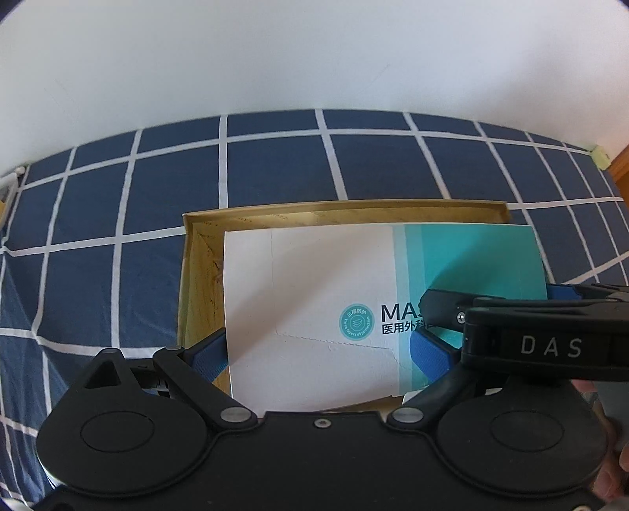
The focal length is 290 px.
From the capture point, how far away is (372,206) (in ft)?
0.843

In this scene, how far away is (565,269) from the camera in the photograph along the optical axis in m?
0.378

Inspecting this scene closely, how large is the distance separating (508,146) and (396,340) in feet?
1.739

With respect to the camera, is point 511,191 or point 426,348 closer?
point 426,348

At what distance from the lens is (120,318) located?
0.967 ft

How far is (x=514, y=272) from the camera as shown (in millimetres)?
153

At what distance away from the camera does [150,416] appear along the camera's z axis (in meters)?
0.054

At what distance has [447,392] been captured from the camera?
0.229ft

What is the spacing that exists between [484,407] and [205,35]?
0.489 metres

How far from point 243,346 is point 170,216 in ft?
0.955

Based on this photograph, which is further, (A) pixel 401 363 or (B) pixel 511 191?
(B) pixel 511 191

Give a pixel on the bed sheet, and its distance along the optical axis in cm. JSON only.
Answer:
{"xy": [117, 236], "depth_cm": 33.1}

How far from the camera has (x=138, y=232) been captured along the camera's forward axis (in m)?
0.337

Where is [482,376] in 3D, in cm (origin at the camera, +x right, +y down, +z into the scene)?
(5.1, 3.5, 7.8)

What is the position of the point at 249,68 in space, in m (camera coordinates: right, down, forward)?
(-0.106, -0.299, 0.363)

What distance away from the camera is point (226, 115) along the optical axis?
1.376 feet

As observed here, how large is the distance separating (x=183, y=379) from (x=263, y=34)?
438mm

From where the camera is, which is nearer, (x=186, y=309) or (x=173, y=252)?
(x=186, y=309)

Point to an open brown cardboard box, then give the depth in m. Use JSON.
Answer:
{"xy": [334, 211], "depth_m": 0.249}
